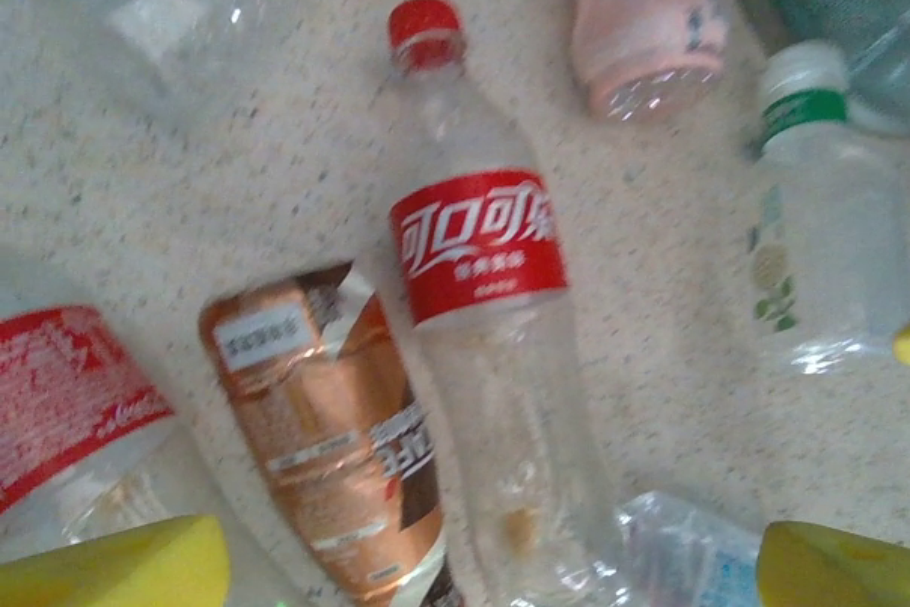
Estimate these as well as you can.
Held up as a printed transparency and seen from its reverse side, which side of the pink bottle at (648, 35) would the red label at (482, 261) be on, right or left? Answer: right
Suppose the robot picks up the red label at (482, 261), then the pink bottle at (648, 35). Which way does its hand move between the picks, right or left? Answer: right
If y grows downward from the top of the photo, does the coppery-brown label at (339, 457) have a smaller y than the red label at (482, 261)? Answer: no
